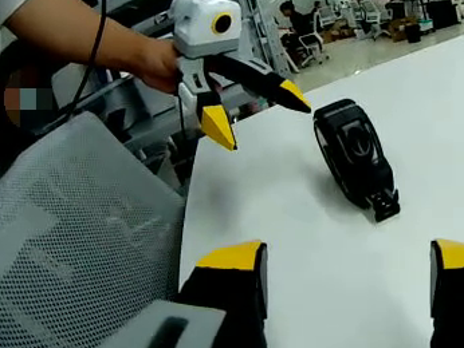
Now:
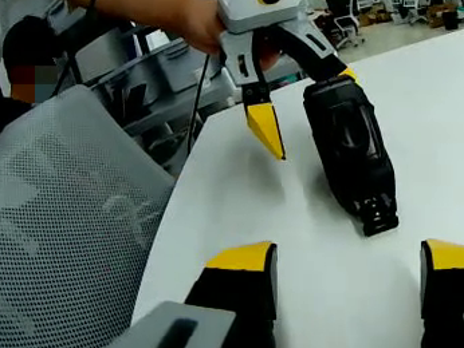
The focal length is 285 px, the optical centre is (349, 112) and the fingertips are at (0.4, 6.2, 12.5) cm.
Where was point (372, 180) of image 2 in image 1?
[378, 179]
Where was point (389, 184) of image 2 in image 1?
[389, 181]
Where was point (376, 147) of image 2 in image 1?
[378, 154]
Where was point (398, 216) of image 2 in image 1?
[399, 204]
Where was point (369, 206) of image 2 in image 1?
[376, 199]
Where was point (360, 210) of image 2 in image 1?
[371, 203]
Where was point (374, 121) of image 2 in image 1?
[375, 134]
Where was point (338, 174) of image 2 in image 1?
[350, 177]
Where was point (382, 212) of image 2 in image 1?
[387, 202]
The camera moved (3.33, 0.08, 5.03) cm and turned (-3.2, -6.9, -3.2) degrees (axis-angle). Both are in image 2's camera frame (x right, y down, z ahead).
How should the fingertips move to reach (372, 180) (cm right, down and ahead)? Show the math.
Same point in image 1: (378, 179)
Lens distortion: small
With the camera's turn undone = (378, 179) rotated by (3.2, 6.9, 3.2) degrees = (409, 166)
Parallax in x = 409 - 372 = 37 px
Pixels from centre = 409 - 349 = 60 px
Depth = (focal length · move right - pixels from centre · move ahead) / parallax = (285 · 3.33 - 60 · 5.03) / 37 = (949.05 - 301.8) / 37 = 647.25 / 37 = 17.5 cm
Right of the camera = (x - centre x) · depth / focal length = (372 - 349) · 17.5 / 285 = 1.4 cm
Down from the camera = (y - centre y) · depth / focal length = (180 - 112) · 17.5 / 285 = 4.2 cm
Offset = (right, down, depth) - fingertips = (1.4, 4.2, 17.5) - (0.4, 6.2, 12.5) = (1.0, -2.0, 5.0) cm
Is that point where the fingertips would close? no
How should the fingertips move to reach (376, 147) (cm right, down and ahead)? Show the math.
Same point in image 1: (378, 154)
Lens distortion: small
With the camera's turn undone = (378, 154) rotated by (3.2, 6.9, 3.2) degrees = (411, 141)
Parallax in x = 411 - 376 = 35 px
Pixels from centre = 411 - 349 = 62 px
Depth = (focal length · move right - pixels from centre · move ahead) / parallax = (285 · 3.33 - 62 · 5.03) / 35 = (949.05 - 311.86) / 35 = 637.19 / 35 = 18.2 cm
Right of the camera = (x - centre x) · depth / focal length = (376 - 349) · 18.2 / 285 = 1.7 cm
Down from the camera = (y - centre y) · depth / focal length = (147 - 112) · 18.2 / 285 = 2.2 cm
Offset = (right, down, depth) - fingertips = (1.7, 2.2, 18.2) - (0.4, 6.2, 12.5) = (1.3, -4.0, 5.7) cm
Is that point where the fingertips would close? no
